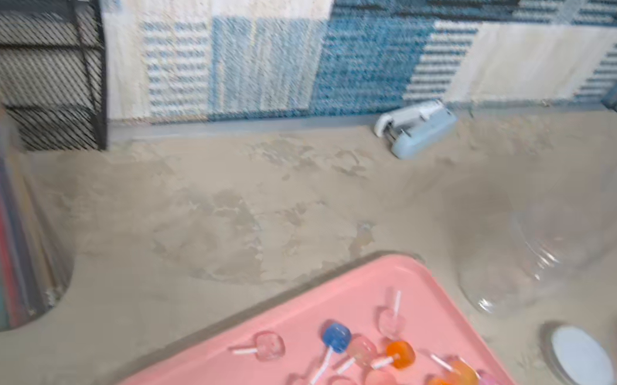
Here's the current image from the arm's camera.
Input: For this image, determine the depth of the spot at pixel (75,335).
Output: 277 millimetres, roughly.
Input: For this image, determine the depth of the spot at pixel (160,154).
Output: 405 millimetres, roughly.
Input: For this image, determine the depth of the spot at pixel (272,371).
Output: 289 millimetres, roughly.
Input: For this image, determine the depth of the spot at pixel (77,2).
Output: 320 millimetres, roughly.
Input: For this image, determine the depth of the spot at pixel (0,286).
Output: 240 millimetres, roughly.
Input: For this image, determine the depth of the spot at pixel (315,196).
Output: 417 millimetres, roughly.
